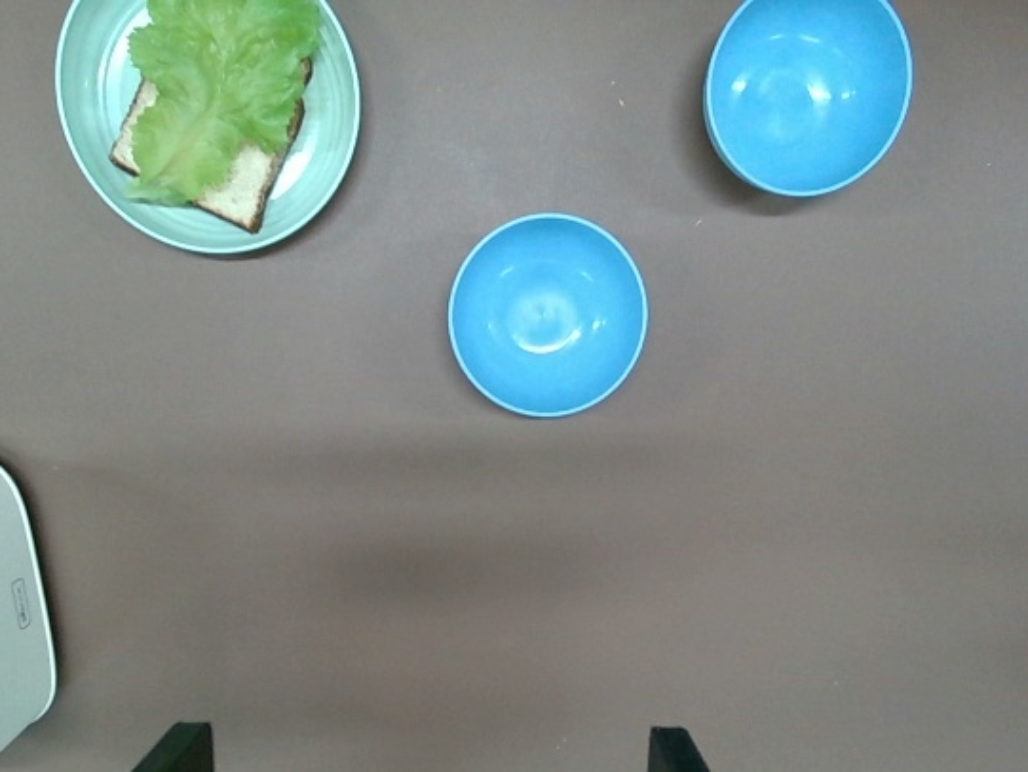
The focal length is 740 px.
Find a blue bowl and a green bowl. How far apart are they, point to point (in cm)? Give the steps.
Blue bowl: pixel (810, 77), depth ≈ 51.2 cm
Green bowl: pixel (97, 77), depth ≈ 49.0 cm
Difference in the image plane ≈ 48.8 cm
Depth difference = 51.2 - 49.0 = 2.2 cm
Total distance = sqrt(difference in the image plane^2 + depth difference^2) = sqrt(48.8^2 + 2.2^2) = 48.8 cm
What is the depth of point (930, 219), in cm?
54.4
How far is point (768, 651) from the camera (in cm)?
61.4
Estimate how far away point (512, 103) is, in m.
0.518
